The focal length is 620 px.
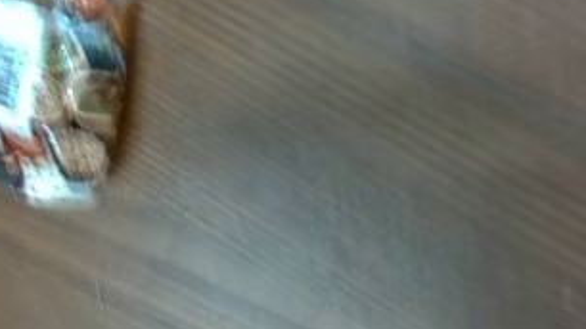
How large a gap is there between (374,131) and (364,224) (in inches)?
1.14

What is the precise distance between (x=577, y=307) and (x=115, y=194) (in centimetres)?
14.3

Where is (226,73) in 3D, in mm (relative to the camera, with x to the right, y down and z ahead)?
(-20, -27, 187)

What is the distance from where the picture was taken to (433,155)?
0.18 m

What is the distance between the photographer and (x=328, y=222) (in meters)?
0.19

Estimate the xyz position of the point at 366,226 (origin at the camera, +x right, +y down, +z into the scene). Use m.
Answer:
(0.021, 0.018, 0.190)

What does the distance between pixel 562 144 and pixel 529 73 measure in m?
0.02

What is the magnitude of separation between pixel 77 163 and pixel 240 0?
0.236ft

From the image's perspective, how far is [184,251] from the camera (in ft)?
0.70

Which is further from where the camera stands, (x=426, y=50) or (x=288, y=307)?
(x=288, y=307)

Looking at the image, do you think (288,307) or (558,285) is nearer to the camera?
(558,285)

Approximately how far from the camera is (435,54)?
0.17 meters

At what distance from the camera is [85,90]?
0.18 m

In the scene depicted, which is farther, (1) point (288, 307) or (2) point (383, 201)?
(1) point (288, 307)

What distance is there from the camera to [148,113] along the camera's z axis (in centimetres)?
20.0

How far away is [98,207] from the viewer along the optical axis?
218mm

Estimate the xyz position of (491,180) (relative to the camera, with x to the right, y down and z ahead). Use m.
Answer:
(0.051, 0.004, 0.176)

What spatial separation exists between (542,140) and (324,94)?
0.06 meters

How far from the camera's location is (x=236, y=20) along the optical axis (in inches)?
7.12

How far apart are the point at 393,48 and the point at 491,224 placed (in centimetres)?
5.5

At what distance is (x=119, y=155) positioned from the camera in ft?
0.68
